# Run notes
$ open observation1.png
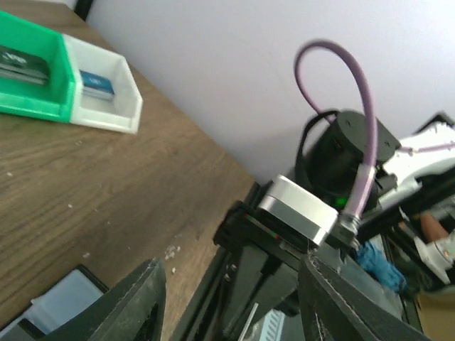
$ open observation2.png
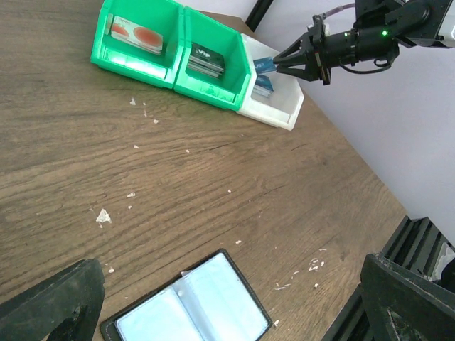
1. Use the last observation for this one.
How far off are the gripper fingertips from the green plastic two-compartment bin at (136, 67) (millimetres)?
391 mm
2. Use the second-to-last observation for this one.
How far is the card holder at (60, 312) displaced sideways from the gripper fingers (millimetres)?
Left by 187 mm
